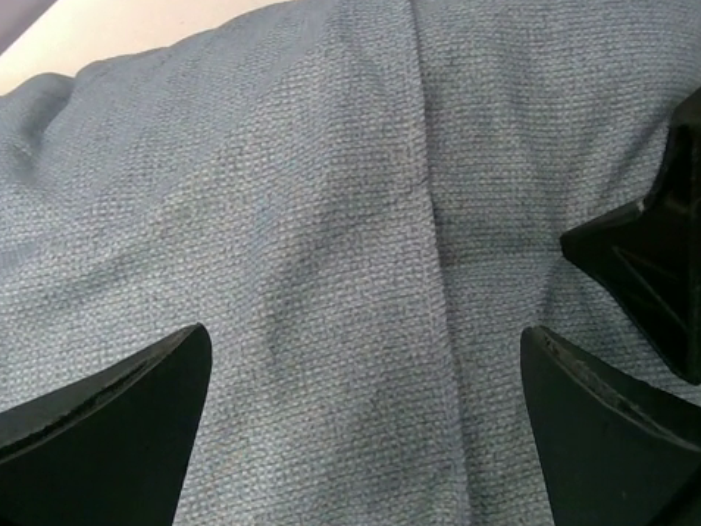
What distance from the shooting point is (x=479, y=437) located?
0.208 m

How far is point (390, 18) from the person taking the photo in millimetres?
252

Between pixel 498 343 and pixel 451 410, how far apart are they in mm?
33

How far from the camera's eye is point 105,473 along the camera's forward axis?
0.097 metres

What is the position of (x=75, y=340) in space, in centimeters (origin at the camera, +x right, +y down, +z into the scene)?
(-10.6, 3.0, 22.9)

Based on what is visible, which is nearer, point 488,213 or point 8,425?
point 8,425

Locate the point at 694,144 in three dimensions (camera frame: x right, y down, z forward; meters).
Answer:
(0.084, -0.029, 0.135)

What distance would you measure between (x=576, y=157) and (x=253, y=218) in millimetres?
136

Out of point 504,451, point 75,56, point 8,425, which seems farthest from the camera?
point 75,56

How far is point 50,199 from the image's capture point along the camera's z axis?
249 mm

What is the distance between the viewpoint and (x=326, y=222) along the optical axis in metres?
0.220

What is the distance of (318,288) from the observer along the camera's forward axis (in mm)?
216

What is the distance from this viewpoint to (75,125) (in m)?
0.278

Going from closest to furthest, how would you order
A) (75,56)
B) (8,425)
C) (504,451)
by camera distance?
(8,425) < (504,451) < (75,56)

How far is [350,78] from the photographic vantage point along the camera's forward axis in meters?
0.238

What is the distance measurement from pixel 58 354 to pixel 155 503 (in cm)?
13.6

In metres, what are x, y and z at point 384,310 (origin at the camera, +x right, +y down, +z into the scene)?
(0.013, 0.018, 0.213)

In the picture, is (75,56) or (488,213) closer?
(488,213)

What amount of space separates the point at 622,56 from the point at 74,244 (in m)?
0.242

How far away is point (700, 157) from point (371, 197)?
0.117 meters

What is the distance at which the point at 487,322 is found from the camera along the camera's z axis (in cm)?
22.1

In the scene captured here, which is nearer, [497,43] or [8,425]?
[8,425]

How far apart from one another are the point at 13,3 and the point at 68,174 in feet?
1.226
